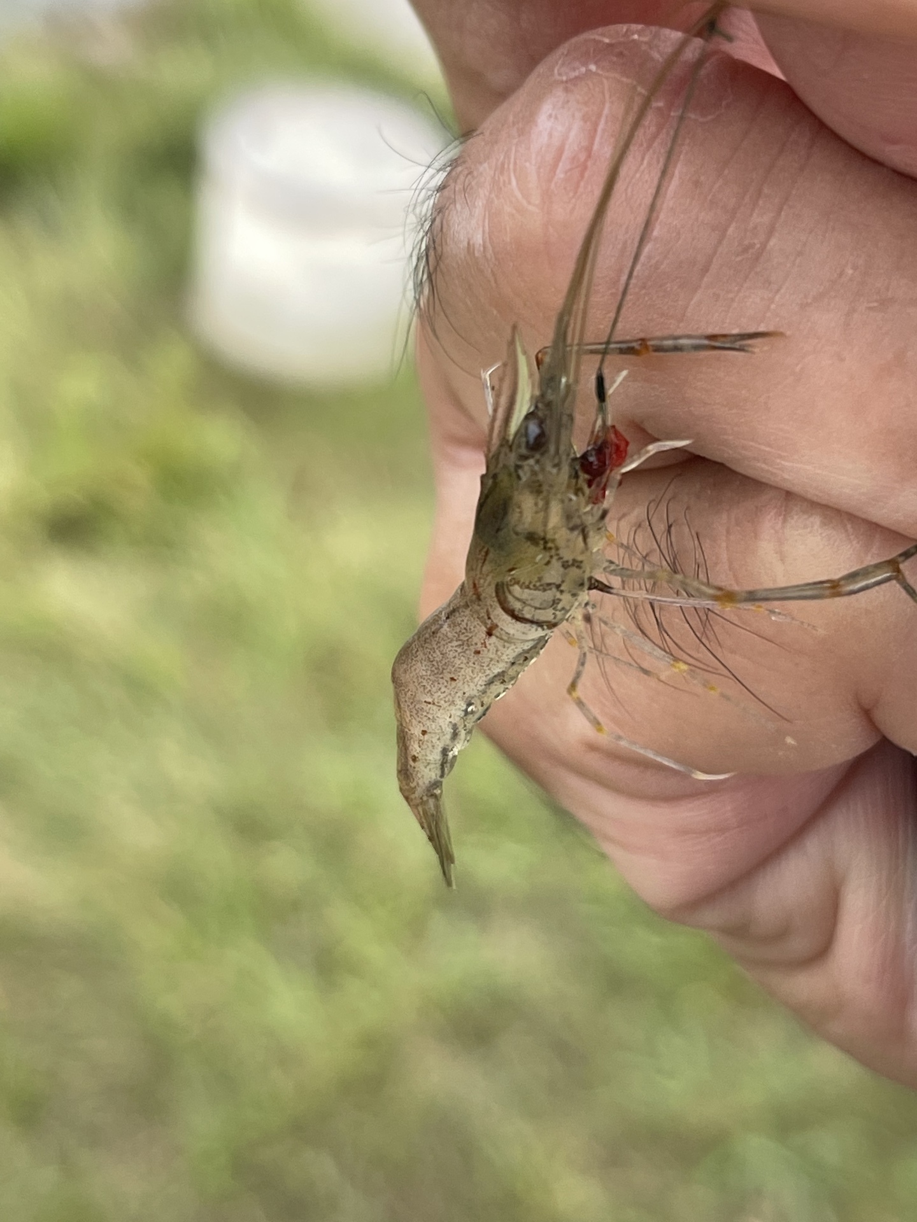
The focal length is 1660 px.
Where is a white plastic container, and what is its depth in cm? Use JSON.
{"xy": [308, 231], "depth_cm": 188.9}
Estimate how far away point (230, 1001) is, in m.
1.381
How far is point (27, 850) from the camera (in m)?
1.460
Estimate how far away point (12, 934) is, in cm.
141.5
